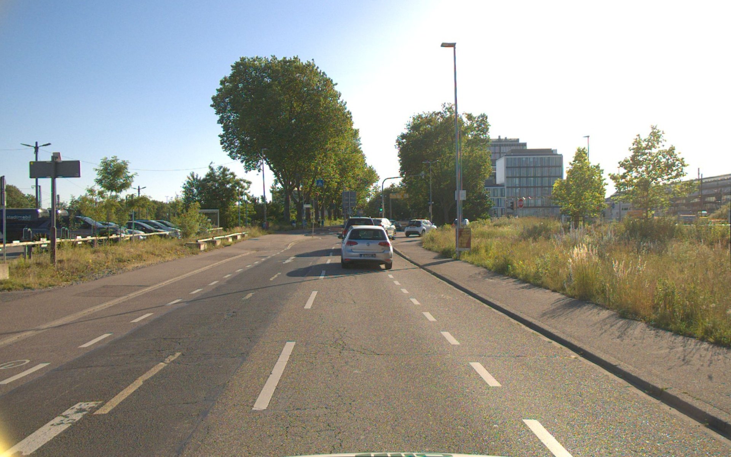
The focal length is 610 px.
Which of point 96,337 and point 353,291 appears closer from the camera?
point 96,337

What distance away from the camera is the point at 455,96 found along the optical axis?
25724mm

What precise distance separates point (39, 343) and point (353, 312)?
501 cm

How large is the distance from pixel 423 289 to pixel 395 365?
845 centimetres

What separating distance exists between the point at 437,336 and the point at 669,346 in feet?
9.83

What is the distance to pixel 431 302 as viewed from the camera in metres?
12.7

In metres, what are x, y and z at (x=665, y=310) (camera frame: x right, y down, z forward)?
(4.74, 1.31, 9.92)

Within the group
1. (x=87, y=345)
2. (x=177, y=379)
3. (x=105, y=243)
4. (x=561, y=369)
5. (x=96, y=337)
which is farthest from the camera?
(x=105, y=243)

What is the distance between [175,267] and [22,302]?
9.93 m

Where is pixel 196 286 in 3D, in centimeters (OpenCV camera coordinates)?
(-482, 163, 1695)

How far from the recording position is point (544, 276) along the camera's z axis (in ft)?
50.3

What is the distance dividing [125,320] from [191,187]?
50869 millimetres

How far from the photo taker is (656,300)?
1043 centimetres

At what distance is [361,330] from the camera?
9163 millimetres

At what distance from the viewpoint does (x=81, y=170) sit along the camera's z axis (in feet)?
62.9

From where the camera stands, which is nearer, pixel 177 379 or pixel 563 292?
pixel 177 379

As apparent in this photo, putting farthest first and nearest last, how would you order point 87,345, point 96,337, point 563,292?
point 563,292
point 96,337
point 87,345

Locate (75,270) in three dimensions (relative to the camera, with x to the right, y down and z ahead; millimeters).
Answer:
(-9363, 1378, 19434)

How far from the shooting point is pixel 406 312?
11003 mm

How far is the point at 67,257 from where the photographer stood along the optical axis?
20.7 m

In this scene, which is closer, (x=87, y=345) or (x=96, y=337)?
(x=87, y=345)

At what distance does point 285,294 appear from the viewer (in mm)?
13698

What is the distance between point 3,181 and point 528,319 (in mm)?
16304
